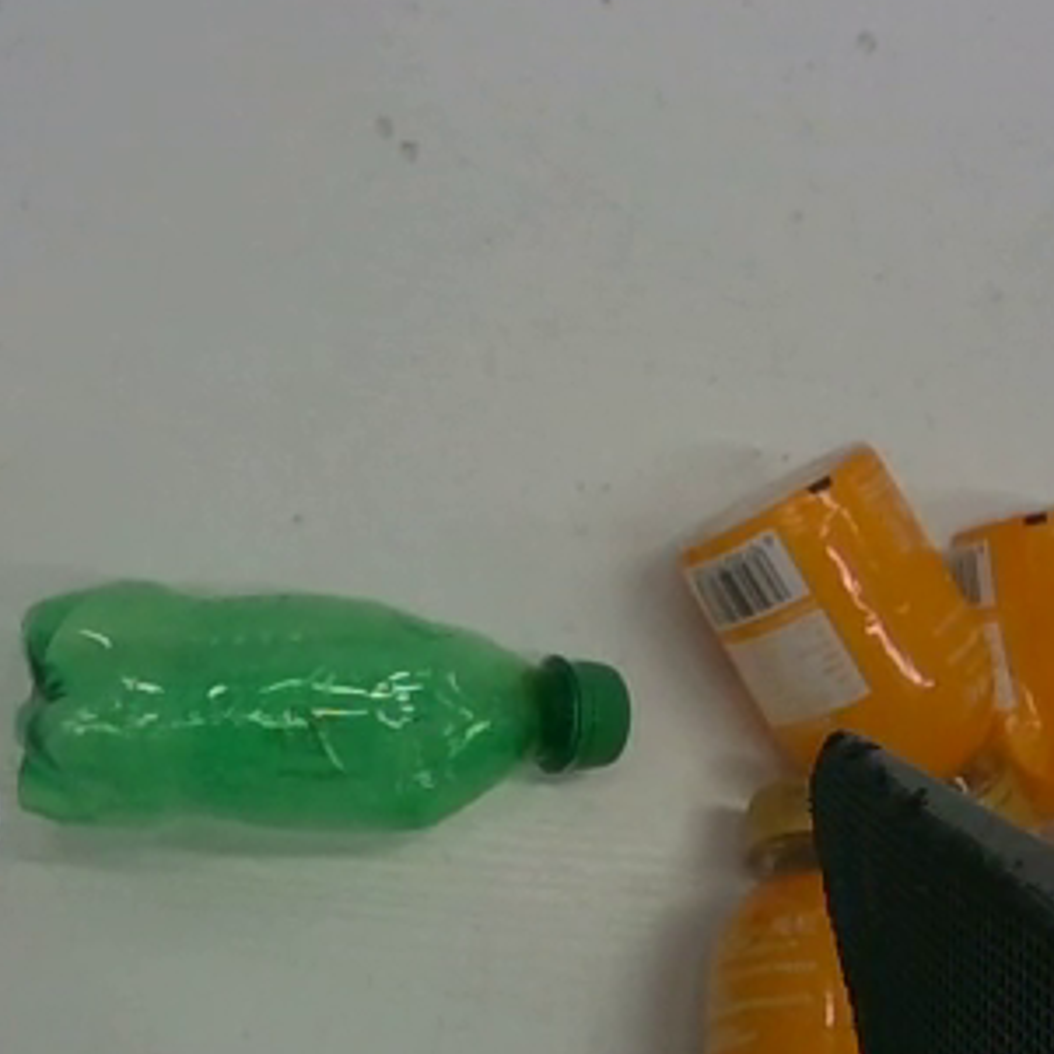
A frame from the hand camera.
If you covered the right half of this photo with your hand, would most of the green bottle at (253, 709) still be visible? yes
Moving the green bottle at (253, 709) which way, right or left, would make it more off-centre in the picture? left
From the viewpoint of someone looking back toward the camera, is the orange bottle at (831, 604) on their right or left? left
